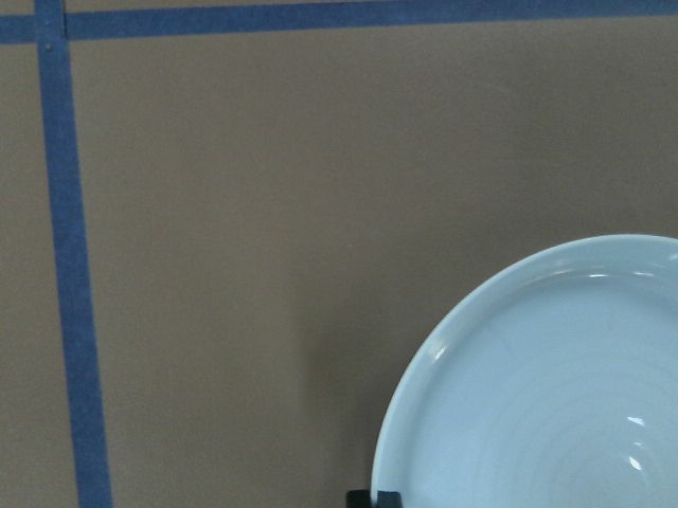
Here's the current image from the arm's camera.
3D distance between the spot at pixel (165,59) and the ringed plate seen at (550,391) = 7.0 inches.
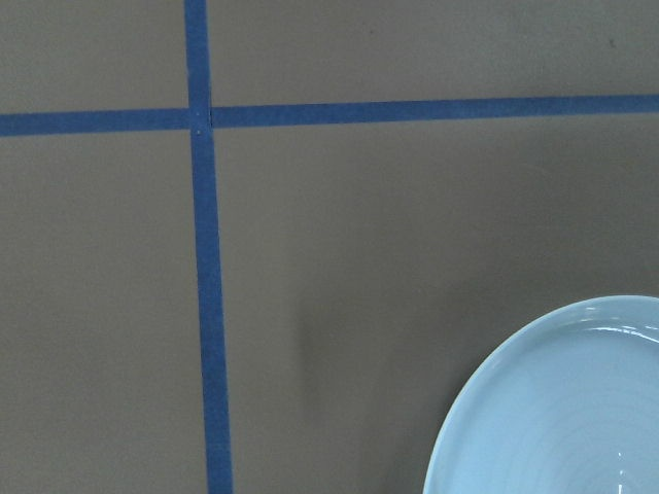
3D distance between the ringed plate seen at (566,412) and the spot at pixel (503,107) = 5.7 inches.
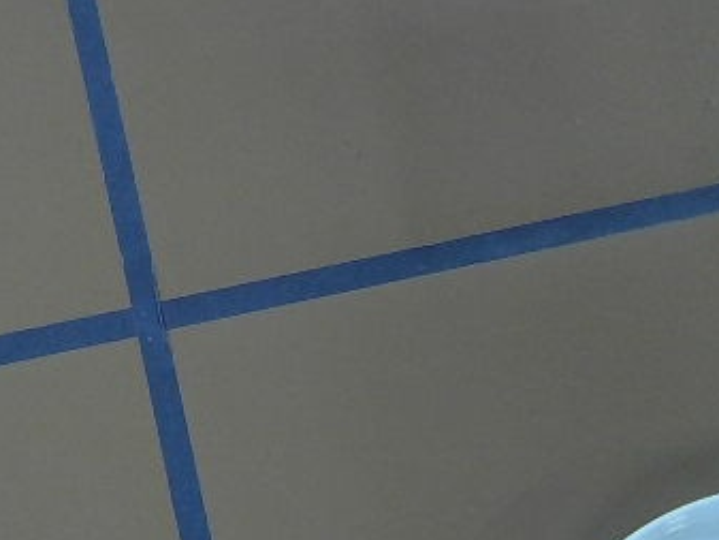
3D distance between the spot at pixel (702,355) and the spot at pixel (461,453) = 3.7 inches.
